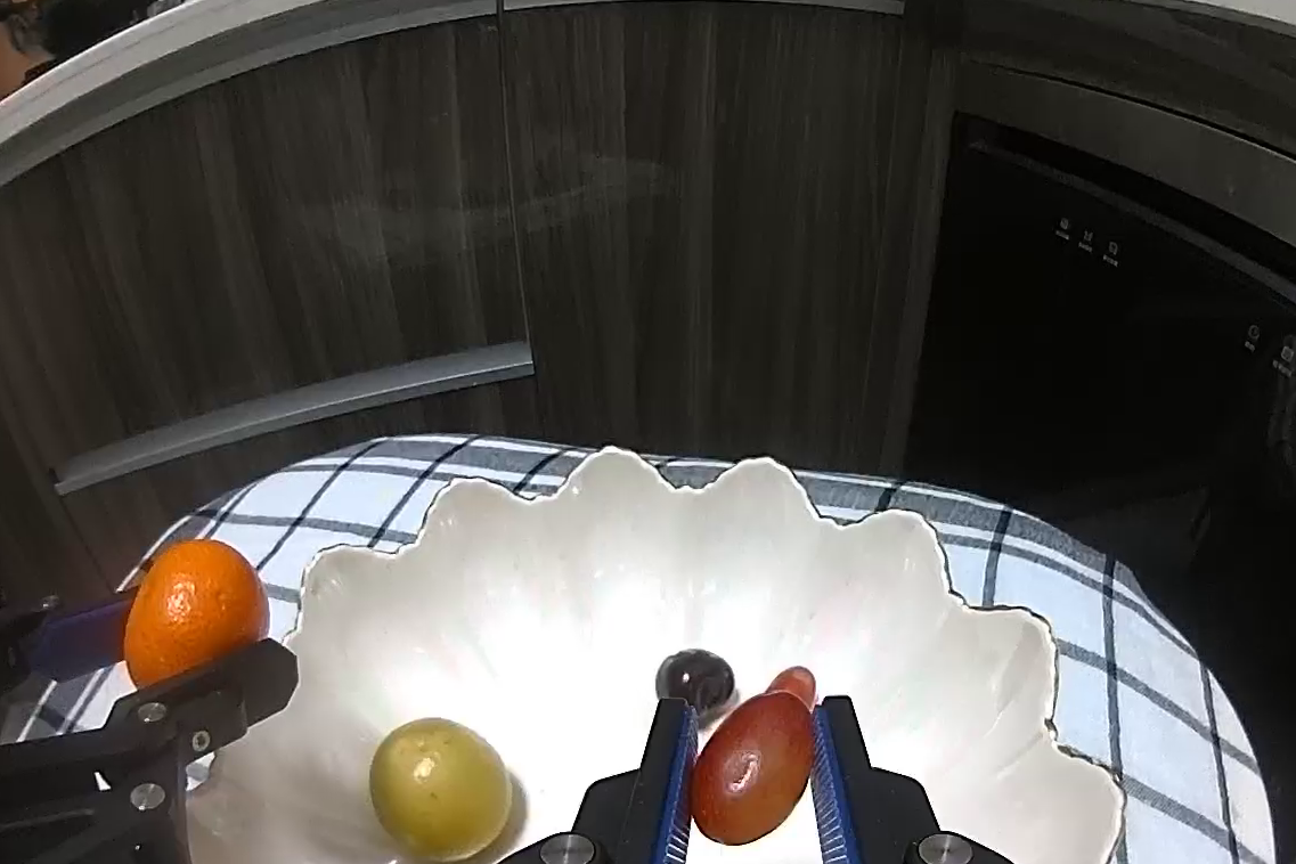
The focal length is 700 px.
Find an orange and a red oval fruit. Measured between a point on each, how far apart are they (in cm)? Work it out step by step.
Orange: pixel (201, 605), depth ≈ 12.8 cm
Red oval fruit: pixel (751, 769), depth ≈ 10.9 cm
Difference across the image ≈ 13.2 cm
Depth difference = 12.8 − 10.9 = 1.9 cm
Total distance = √(difference across the image² + depth difference²) = √(13.2² + 1.9²) = 13.3 cm
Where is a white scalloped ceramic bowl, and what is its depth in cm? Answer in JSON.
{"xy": [529, 620], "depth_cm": 27.4}
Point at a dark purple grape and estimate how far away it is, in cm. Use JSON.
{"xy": [694, 677], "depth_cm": 24.9}
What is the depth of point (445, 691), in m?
0.254
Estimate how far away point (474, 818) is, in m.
0.195
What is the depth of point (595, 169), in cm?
54.1
